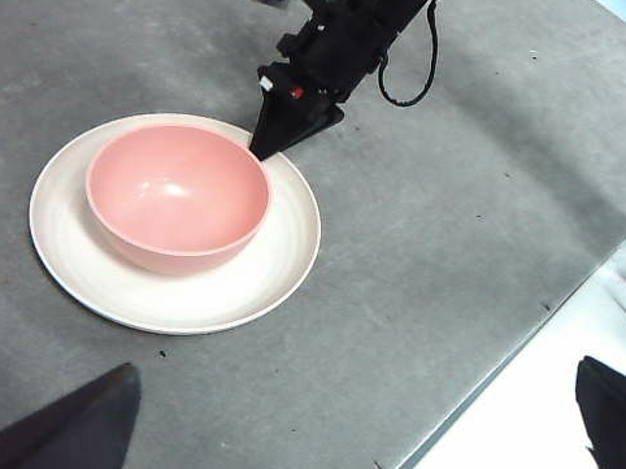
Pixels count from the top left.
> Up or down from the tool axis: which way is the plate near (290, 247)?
down
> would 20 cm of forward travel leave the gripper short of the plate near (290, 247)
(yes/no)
yes
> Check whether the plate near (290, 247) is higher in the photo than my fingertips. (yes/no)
yes
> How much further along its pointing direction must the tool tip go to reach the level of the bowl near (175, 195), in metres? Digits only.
0.344
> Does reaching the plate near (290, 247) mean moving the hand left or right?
left
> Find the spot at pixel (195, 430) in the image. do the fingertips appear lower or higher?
higher
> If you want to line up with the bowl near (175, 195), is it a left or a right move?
left
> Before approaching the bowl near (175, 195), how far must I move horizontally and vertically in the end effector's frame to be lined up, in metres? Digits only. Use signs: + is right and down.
-0.147, 0.064
